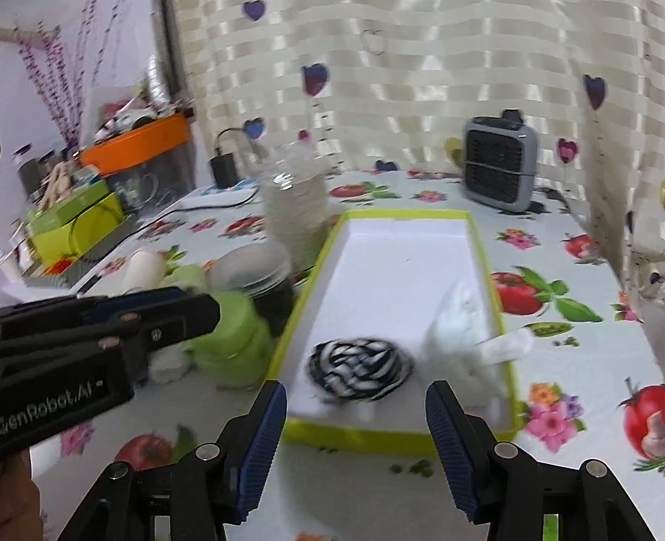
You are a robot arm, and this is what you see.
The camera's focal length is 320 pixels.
(1) How far does the black-and-white striped sock roll at (361, 367) lie from the point of view of this shot? Give it in cm. Use a full sentence.
Solution: The image puts the black-and-white striped sock roll at (361, 367) at a depth of 20.3 cm.
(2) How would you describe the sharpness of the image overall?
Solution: Somewhat soft and slightly blurry
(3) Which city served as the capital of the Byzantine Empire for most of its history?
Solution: Constantinople served as the capital of the Byzantine Empire for most of its history.
(4) Depth estimate for the point at (268, 289), please. Give it in cm. Use a full sentence.
Solution: The point at (268, 289) appears at a camera distance of 25.0 cm.
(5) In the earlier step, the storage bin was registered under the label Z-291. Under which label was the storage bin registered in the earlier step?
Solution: Z-291
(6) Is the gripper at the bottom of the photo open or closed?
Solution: Open
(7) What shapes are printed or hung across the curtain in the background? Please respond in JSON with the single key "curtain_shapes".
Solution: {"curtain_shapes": "hearts"}
(8) Okay, the green-rimmed white tray at (397, 436) versus the point at (384, 212): which one's closer to the camera? Use a full sentence.
Solution: Depth-wise, of the green-rimmed white tray at (397, 436) and the point at (384, 212), the nearer is the green-rimmed white tray at (397, 436).
(9) Which has more distance from the camera: the white sock roll at (466, 338) or the point at (329, 263)? Use a full sentence.
Solution: From the camera's viewpoint, the farther of the point at (329, 263) and the white sock roll at (466, 338) is the point at (329, 263).
